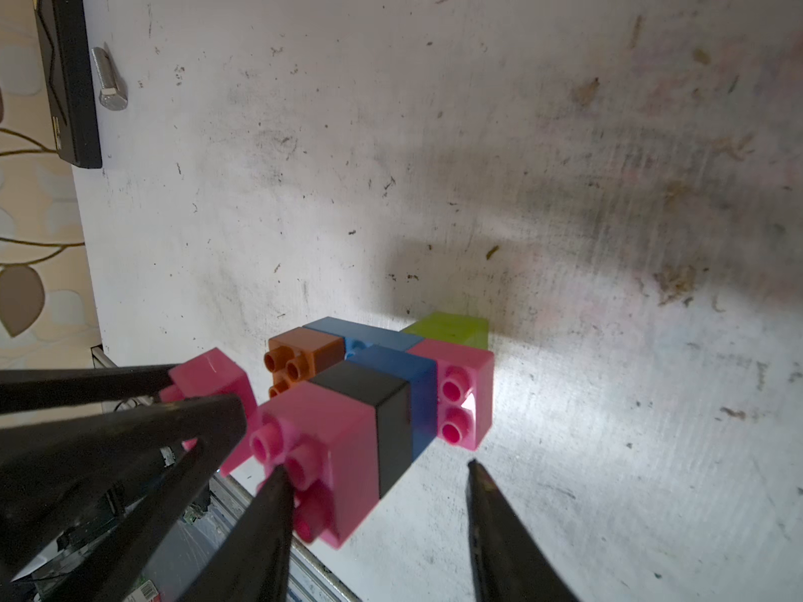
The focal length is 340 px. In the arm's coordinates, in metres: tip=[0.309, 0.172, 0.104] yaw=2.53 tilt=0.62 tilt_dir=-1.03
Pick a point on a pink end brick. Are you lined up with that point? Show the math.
Pink end brick: at (465, 364)
Going straight down, the gripper lands at: (451, 405)
Offset right in the image ≈ 0.004 m
Offset up in the image ≈ 0.016 m
Image right, in the arm's axes = (cos(yaw), sin(yaw)) = (cos(2.53), sin(2.53)) = (-0.819, 0.574)
Image up, in the arm's axes = (-sin(yaw), cos(yaw)) = (-0.574, -0.819)
Move = offset right * image right + offset up * image up = 0.004 * (-0.819, 0.574) + 0.016 * (-0.574, -0.819) = (-0.012, -0.011) m
New position = tip + move = (0.309, 0.172) + (-0.012, -0.011) = (0.297, 0.161) m
Length of the move = sqrt((-0.012)^2 + (-0.011)^2) = 0.016 m
Lined up (within 0.02 m)? 0.016 < 0.02, so yes
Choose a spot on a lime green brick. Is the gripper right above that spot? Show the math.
Lime green brick: at (442, 327)
Going straight down, the gripper lands at: (451, 405)
Offset right in the image ≈ -0.022 m
Offset up in the image ≈ 0.016 m
Image right, in the arm's axes = (cos(yaw), sin(yaw)) = (cos(2.53), sin(2.53)) = (-0.819, 0.574)
Image up, in the arm's axes = (-sin(yaw), cos(yaw)) = (-0.574, -0.819)
Move = offset right * image right + offset up * image up = -0.022 * (-0.819, 0.574) + 0.016 * (-0.574, -0.819) = (0.009, -0.026) m
New position = tip + move = (0.309, 0.172) + (0.009, -0.026) = (0.318, 0.146) m
Length of the move = sqrt(0.009^2 + (-0.026)^2) = 0.028 m
Lined up (within 0.02 m)? 0.028 >= 0.02, so no
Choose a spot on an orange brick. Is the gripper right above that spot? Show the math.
Orange brick: at (305, 352)
Going straight down, the gripper lands at: (451, 405)
Offset right in the image ≈ -0.065 m
Offset up in the image ≈ 0.012 m
Image right, in the arm's axes = (cos(yaw), sin(yaw)) = (cos(2.53), sin(2.53)) = (-0.819, 0.574)
Image up, in the arm's axes = (-sin(yaw), cos(yaw)) = (-0.574, -0.819)
Move = offset right * image right + offset up * image up = -0.065 * (-0.819, 0.574) + 0.012 * (-0.574, -0.819) = (0.046, -0.047) m
New position = tip + move = (0.309, 0.172) + (0.046, -0.047) = (0.355, 0.125) m
Length of the move = sqrt(0.046^2 + (-0.047)^2) = 0.066 m
Lined up (within 0.02 m)? 0.066 >= 0.02, so no
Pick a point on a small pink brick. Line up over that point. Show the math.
Small pink brick: at (208, 374)
Going straight down, the gripper lands at: (451, 405)
Offset right in the image ≈ -0.085 m
Offset up in the image ≈ 0.010 m
Image right, in the arm's axes = (cos(yaw), sin(yaw)) = (cos(2.53), sin(2.53)) = (-0.819, 0.574)
Image up, in the arm's axes = (-sin(yaw), cos(yaw)) = (-0.574, -0.819)
Move = offset right * image right + offset up * image up = -0.085 * (-0.819, 0.574) + 0.010 * (-0.574, -0.819) = (0.064, -0.057) m
New position = tip + move = (0.309, 0.172) + (0.064, -0.057) = (0.373, 0.115) m
Length of the move = sqrt(0.064^2 + (-0.057)^2) = 0.086 m
Already lined up (within 0.02 m)? 0.086 >= 0.02, so no
